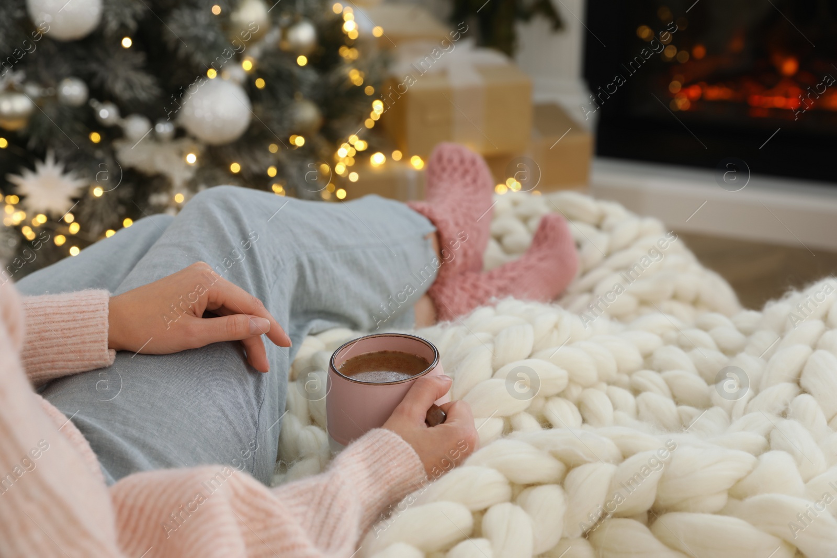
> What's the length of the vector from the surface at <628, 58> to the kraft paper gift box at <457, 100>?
0.49 m
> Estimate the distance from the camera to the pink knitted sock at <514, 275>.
1.23 m
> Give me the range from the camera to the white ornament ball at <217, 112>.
1.45 m
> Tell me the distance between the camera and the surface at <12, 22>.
1.40 m
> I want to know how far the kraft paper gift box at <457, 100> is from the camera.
1.83 m
